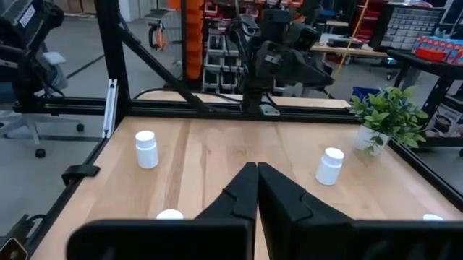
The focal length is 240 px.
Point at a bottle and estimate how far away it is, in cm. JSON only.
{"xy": [147, 145], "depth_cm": 45.0}
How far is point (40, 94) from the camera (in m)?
0.617
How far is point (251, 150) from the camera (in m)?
0.559
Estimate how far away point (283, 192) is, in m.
0.073
